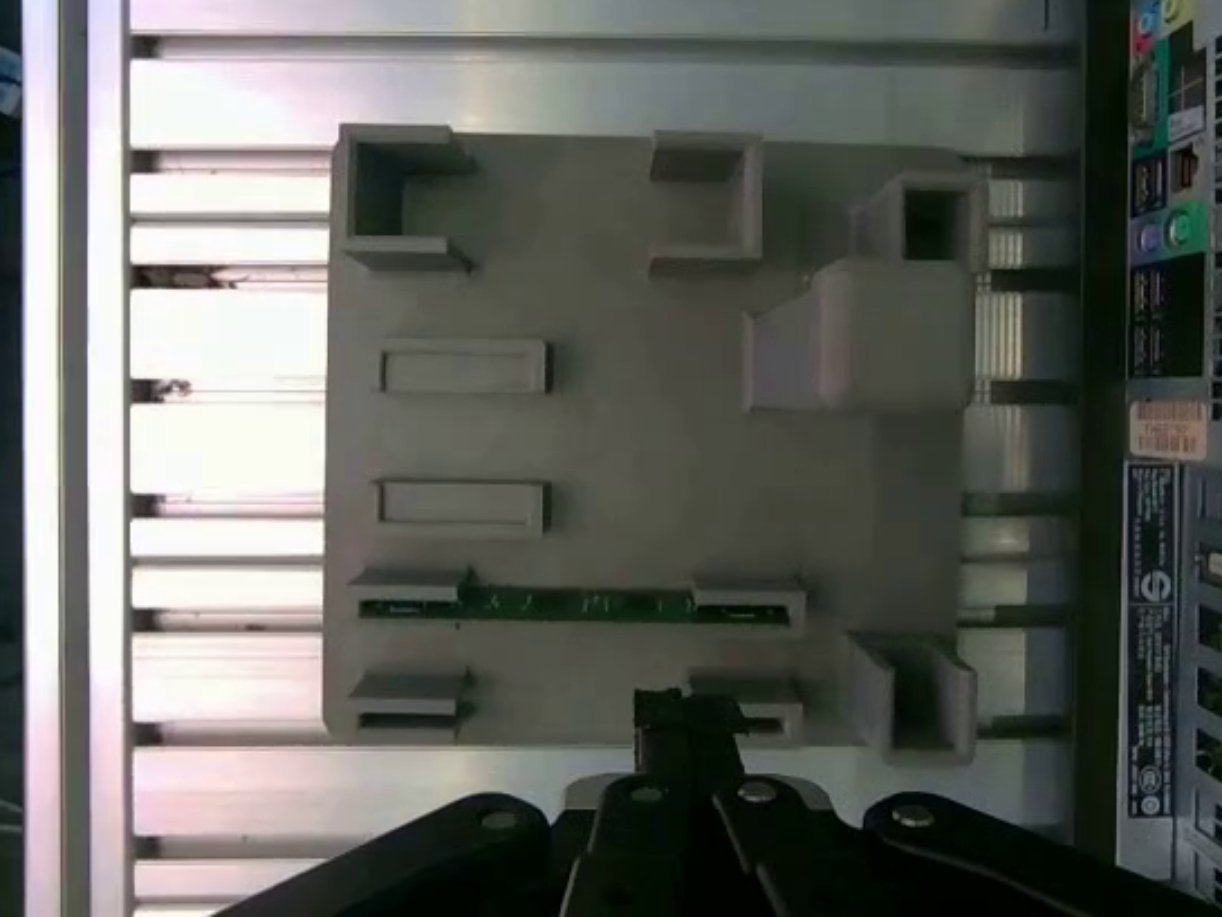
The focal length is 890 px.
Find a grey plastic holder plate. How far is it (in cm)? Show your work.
Location: (539, 424)
Edge pixels: (329, 433), (961, 444)
Span in the image = sqrt((961 - 329)^2 + (444 - 433)^2) = 632 px
True span ≈ 21.5 cm
Distance = focal length * true span / span in the image = 890 * 21.5 / 632 = 30.3 cm
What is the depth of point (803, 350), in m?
0.18
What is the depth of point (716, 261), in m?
0.27
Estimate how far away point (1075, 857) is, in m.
0.10
